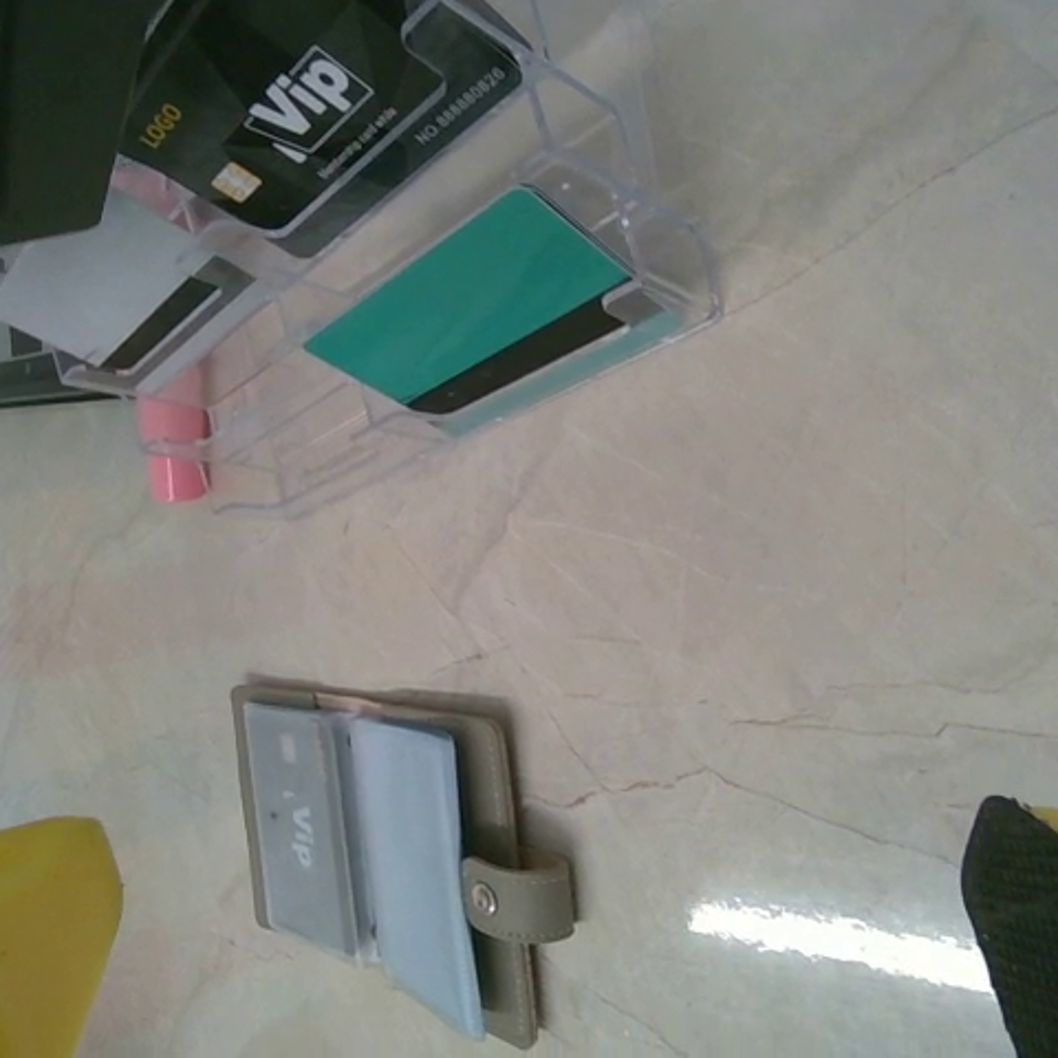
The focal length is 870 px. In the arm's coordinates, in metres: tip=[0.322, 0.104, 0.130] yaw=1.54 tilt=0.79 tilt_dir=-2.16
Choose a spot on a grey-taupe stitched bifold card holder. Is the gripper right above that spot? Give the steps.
Grey-taupe stitched bifold card holder: at (389, 854)
Where the gripper would land: (912, 659)
Error right in the image: about -0.167 m
Error up in the image: about -0.089 m
Image right, in the arm's axes = (cos(yaw), sin(yaw)) = (cos(1.54), sin(1.54)) = (0.031, 1.000)
Image up, in the arm's axes = (-sin(yaw), cos(yaw)) = (-1.000, 0.031)
Move = error right * image right + error up * image up = -0.167 * (0.031, 1.000) + (-0.089) * (-1.000, 0.031) = (0.084, -0.170) m
New position = tip + move = (0.322, 0.104) + (0.084, -0.170) = (0.406, -0.066) m
Length of the move = sqrt(0.084^2 + (-0.170)^2) = 0.190 m
Lined up (within 0.02 m)? 0.190 >= 0.02, so no
